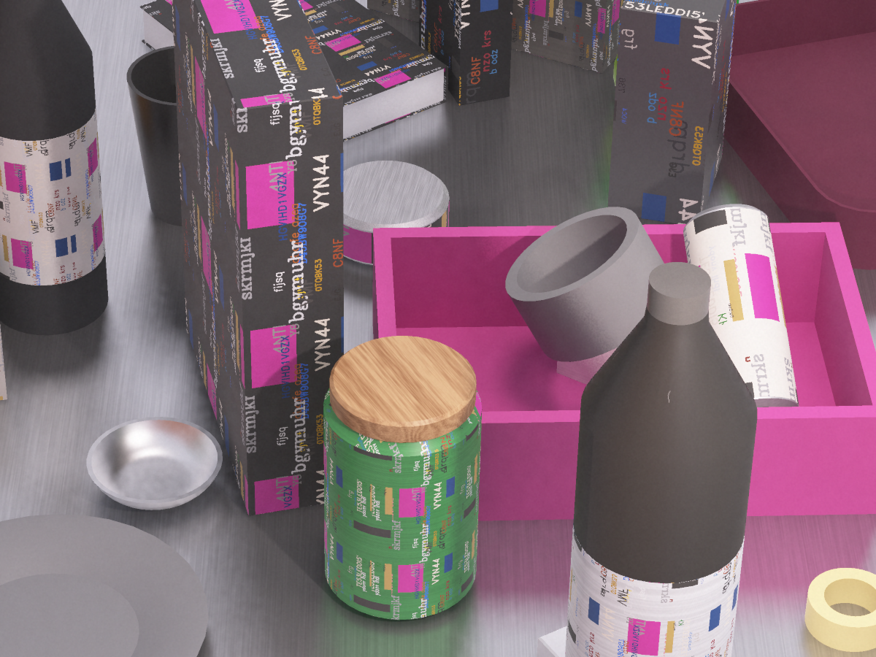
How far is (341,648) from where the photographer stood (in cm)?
159.3

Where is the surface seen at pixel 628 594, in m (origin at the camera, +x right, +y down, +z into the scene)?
(0.096, 0.134, 1.420)

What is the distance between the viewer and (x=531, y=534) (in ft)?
5.492

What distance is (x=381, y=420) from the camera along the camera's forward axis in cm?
152.5

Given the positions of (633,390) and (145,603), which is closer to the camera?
(633,390)

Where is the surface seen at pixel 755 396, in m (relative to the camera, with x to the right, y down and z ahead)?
(0.188, 0.040, 1.664)

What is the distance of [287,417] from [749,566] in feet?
0.935

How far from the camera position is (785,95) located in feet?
6.776

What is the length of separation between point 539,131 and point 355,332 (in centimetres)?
27.5

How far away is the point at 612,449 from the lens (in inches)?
54.08

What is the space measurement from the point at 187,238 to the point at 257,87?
0.835 ft

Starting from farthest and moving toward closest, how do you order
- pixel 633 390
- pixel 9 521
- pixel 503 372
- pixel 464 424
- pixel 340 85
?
pixel 340 85 → pixel 503 372 → pixel 9 521 → pixel 464 424 → pixel 633 390

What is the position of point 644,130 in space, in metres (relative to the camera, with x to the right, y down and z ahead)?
(0.139, -0.134, 1.897)

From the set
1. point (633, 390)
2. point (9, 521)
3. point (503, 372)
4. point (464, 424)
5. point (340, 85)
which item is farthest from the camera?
point (340, 85)

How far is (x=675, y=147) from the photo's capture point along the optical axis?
189.9 centimetres

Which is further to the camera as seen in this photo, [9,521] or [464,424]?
[9,521]

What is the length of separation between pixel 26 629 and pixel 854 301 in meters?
0.545

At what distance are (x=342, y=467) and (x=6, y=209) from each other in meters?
0.341

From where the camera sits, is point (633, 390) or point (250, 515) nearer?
point (633, 390)

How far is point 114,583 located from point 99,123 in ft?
1.643

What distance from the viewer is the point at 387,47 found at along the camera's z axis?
2057 mm

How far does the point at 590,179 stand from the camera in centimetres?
197.8

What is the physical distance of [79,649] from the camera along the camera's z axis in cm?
158.2
